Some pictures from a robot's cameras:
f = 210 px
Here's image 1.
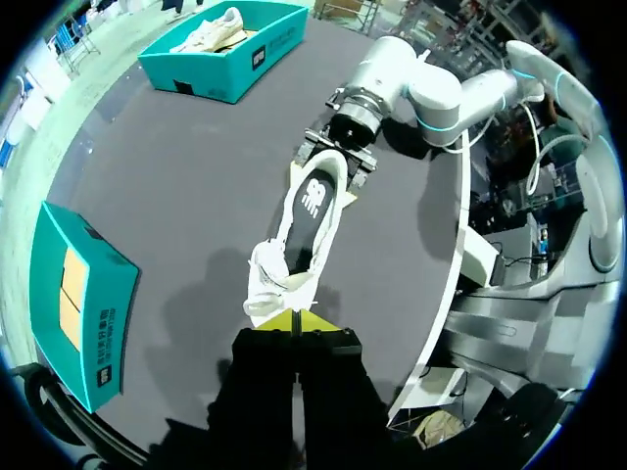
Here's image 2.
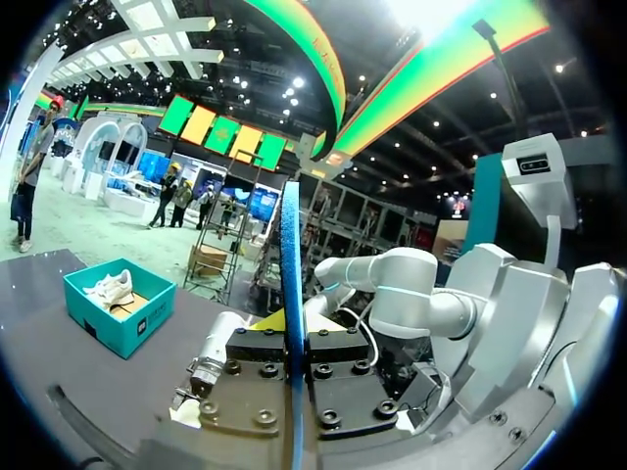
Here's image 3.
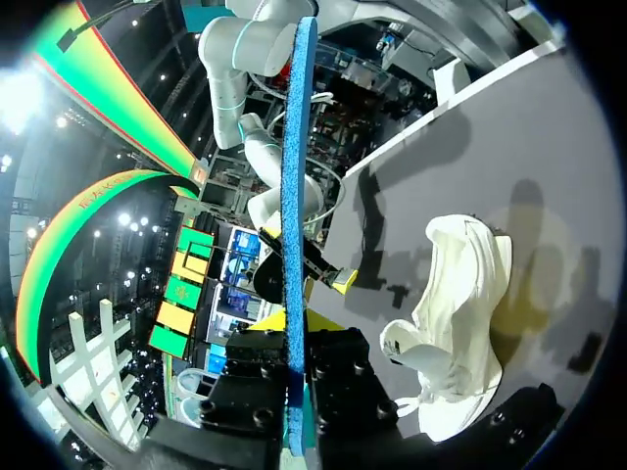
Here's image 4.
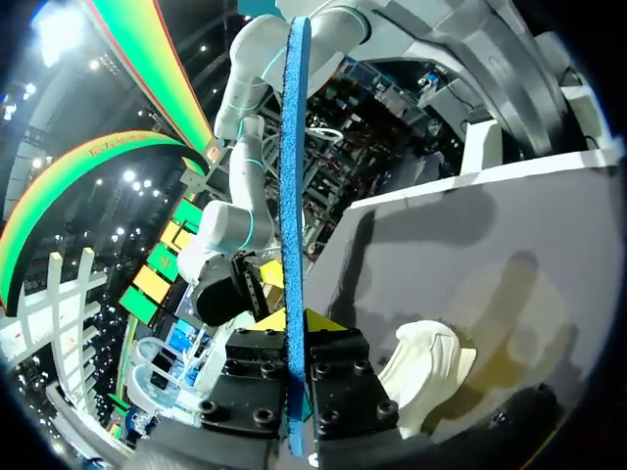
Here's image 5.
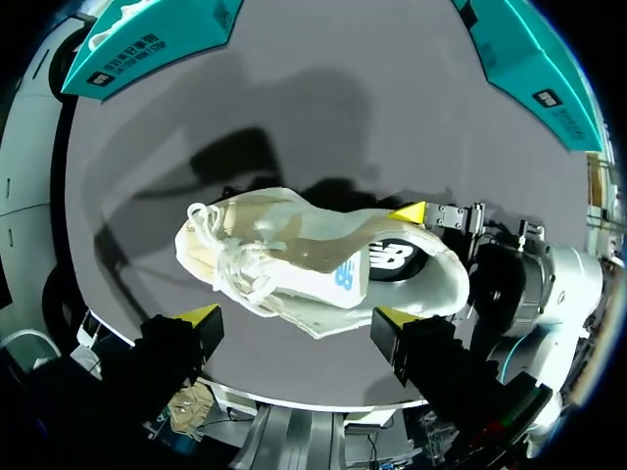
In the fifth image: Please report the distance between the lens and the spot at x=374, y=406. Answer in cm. About 30.2 cm.
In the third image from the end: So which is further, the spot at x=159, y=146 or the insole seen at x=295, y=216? The spot at x=159, y=146.
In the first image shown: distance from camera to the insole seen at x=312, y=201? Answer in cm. About 32.6 cm.
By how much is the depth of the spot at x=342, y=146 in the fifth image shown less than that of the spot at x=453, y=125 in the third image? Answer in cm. 10.0 cm.
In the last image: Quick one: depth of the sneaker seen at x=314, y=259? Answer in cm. About 13.1 cm.
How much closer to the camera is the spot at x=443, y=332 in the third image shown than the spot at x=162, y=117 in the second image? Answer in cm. 502.4 cm.
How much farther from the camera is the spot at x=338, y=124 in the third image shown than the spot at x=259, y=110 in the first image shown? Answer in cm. 233.8 cm.
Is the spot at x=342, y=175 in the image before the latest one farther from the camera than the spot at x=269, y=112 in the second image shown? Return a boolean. False
